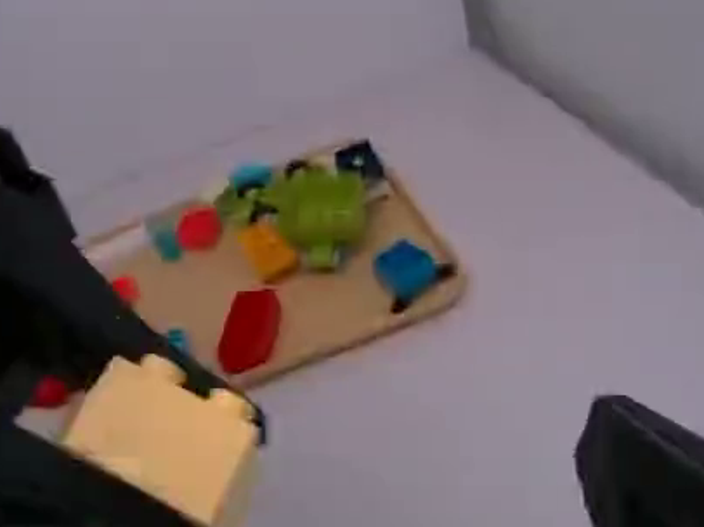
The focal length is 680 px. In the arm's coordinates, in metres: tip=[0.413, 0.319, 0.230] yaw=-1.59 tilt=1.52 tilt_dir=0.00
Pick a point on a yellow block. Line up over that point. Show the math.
Yellow block: at (160, 441)
Where the gripper would land: below the picture
Gap right in the picture ≈ -0.026 m
Gap up in the picture ≈ 0.023 m
Picture right, in the arm's axes = (cos(yaw), sin(yaw)) = (cos(-1.59), sin(-1.59)) = (-0.019, -1.000)
Picture up, in the arm's axes = (-sin(yaw), cos(yaw)) = (1.000, -0.019)
Move = gap right · picture right + gap up · picture up = -0.026 · (-0.019, -1.000) + 0.023 · (1.000, -0.019) = (0.023, 0.026) m
Goal = tip + move = (0.413, 0.319) + (0.023, 0.026) = (0.436, 0.345) m
Distance to move = √(0.023² + 0.026²) = 0.035 m
Already lined up (within 0.02 m)? 0.035 ≥ 0.02, so no
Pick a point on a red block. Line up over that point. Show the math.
Red block: at (252, 333)
Where the gripper would land: below the picture
Gap right in the picture ≈ -0.078 m
Gap up in the picture ≈ 0.302 m
Picture right, in the arm's axes = (cos(yaw), sin(yaw)) = (cos(-1.59), sin(-1.59)) = (-0.019, -1.000)
Picture up, in the arm's axes = (-sin(yaw), cos(yaw)) = (1.000, -0.019)
Move = gap right · picture right + gap up · picture up = -0.078 · (-0.019, -1.000) + 0.302 · (1.000, -0.019) = (0.303, 0.072) m
Goal = tip + move = (0.413, 0.319) + (0.303, 0.072) = (0.716, 0.391) m
Distance to move = √(0.303² + 0.072²) = 0.311 m
Already lined up (within 0.02 m)? 0.311 ≥ 0.02, so no
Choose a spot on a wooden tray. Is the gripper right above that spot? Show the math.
Wooden tray: at (345, 311)
Where the gripper would land: below the picture
Gap right in the picture ≈ -0.012 m
Gap up in the picture ≈ 0.325 m
Picture right, in the arm's axes = (cos(yaw), sin(yaw)) = (cos(-1.59), sin(-1.59)) = (-0.019, -1.000)
Picture up, in the arm's axes = (-sin(yaw), cos(yaw)) = (1.000, -0.019)
Move = gap right · picture right + gap up · picture up = -0.012 · (-0.019, -1.000) + 0.325 · (1.000, -0.019) = (0.325, 0.006) m
Goal = tip + move = (0.413, 0.319) + (0.325, 0.006) = (0.738, 0.325) m
Distance to move = √(0.325² + 0.006²) = 0.325 m
Lined up (within 0.02 m)? 0.325 ≥ 0.02, so no
